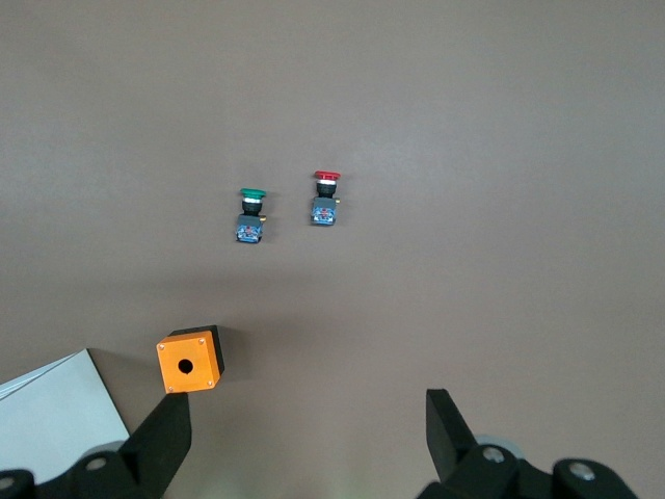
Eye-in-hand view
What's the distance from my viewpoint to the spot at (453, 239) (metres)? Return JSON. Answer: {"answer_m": 0.626}
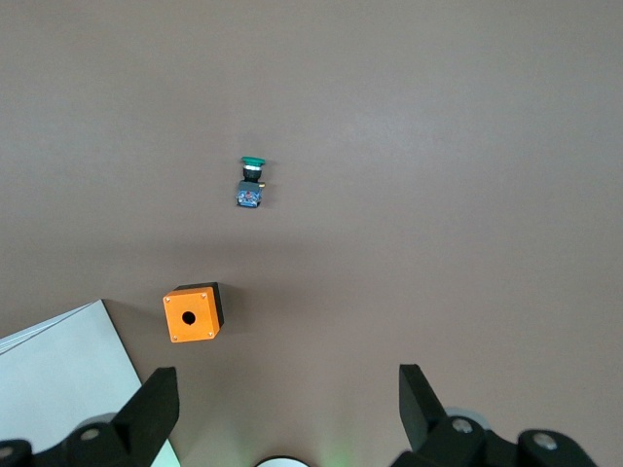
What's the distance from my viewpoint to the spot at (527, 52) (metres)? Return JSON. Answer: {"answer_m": 0.577}
